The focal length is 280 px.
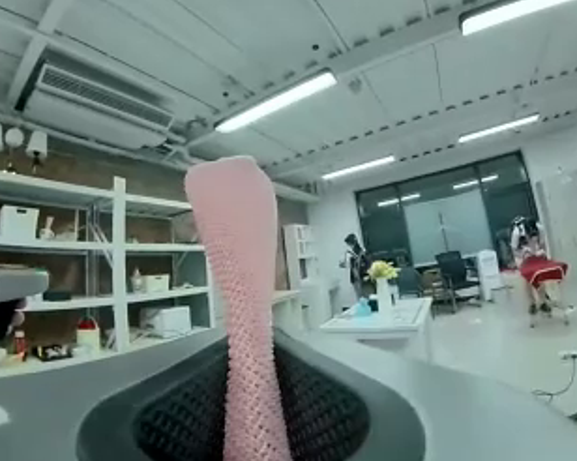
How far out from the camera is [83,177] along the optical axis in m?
2.364

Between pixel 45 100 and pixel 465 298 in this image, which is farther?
pixel 465 298

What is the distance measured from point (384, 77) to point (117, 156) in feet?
9.908

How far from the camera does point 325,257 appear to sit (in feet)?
19.832

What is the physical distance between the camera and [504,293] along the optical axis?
4053 mm

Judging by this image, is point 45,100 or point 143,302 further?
point 143,302

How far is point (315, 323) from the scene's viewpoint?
4875 mm

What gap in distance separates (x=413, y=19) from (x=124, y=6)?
7.117 feet

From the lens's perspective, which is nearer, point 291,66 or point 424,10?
point 424,10

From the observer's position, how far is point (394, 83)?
2.711m

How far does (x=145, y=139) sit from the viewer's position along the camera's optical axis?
256.6cm

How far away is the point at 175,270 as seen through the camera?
311.9 centimetres

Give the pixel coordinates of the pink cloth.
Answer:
(233, 297)

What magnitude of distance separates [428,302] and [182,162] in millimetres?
2891

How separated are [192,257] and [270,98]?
1872 mm

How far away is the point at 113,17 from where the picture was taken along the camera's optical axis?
4.478 ft

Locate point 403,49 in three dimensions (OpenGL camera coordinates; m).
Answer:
(0.940, 1.376, -1.874)

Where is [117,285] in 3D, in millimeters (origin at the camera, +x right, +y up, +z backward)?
(-1327, -472, -2003)
